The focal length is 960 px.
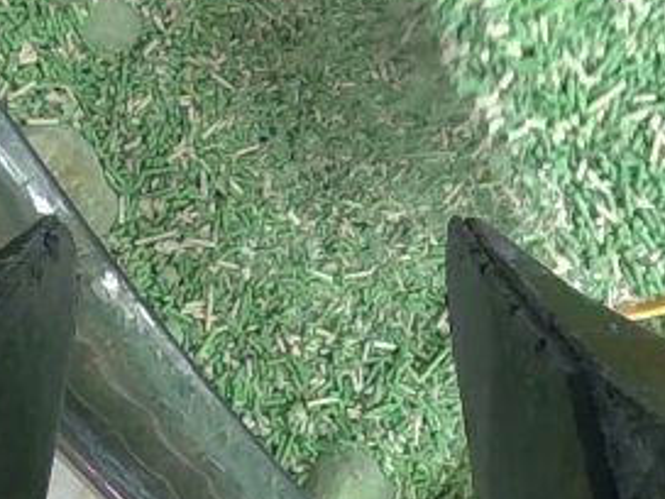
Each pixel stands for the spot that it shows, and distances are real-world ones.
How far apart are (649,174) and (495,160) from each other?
3.3cm

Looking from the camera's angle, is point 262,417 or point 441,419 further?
point 441,419

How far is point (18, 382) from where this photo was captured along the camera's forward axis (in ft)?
0.38

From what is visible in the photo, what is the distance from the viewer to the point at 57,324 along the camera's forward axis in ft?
0.44

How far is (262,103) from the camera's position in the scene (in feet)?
0.93

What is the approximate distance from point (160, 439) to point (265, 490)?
2.5 centimetres

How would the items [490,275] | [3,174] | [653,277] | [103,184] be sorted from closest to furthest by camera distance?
[490,275] → [3,174] → [653,277] → [103,184]

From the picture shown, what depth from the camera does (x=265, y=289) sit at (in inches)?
10.83

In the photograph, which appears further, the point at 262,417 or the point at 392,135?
the point at 392,135

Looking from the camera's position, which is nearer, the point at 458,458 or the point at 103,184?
the point at 103,184

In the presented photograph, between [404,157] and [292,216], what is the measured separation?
40 millimetres

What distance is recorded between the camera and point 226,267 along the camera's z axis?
271 mm

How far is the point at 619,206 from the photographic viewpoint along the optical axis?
0.20 m

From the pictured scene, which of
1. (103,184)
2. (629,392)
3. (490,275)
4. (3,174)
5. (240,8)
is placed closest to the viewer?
(629,392)

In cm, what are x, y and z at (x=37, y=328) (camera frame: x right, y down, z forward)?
(-3.8, 1.0, 12.3)

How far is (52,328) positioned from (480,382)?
5.8cm

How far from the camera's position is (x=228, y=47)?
282mm

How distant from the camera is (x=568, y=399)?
0.303 feet

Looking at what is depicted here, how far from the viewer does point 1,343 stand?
0.349 feet

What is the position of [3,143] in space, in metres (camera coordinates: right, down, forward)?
(-0.063, -0.020, 0.178)

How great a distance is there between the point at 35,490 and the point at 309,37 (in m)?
0.19

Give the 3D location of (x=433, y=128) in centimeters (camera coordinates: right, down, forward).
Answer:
(3.1, -3.7, 29.5)
